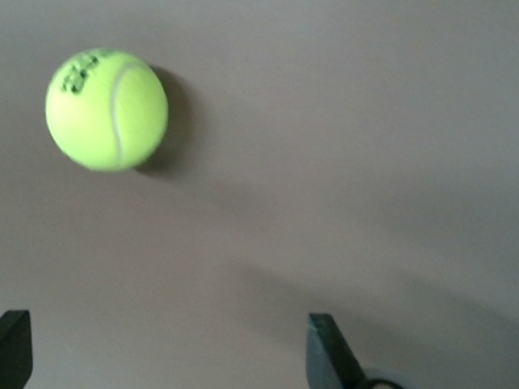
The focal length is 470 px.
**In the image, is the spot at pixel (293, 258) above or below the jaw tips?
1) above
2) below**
1

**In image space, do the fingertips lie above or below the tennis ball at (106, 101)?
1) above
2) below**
2

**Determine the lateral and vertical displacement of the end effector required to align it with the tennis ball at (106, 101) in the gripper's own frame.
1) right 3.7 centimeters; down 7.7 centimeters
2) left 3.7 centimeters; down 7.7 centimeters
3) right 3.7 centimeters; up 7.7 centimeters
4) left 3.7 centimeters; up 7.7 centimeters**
4

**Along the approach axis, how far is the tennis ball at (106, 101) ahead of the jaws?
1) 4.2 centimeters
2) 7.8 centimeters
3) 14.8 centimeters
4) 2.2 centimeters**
2

